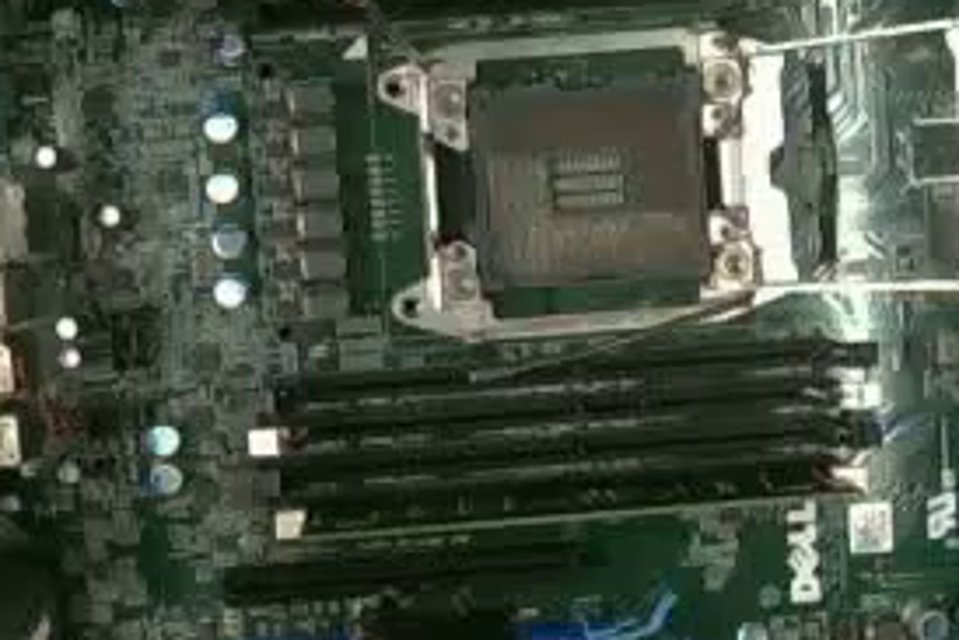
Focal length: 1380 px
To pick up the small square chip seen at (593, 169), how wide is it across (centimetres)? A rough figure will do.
6 cm

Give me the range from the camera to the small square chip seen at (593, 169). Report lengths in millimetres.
350 mm

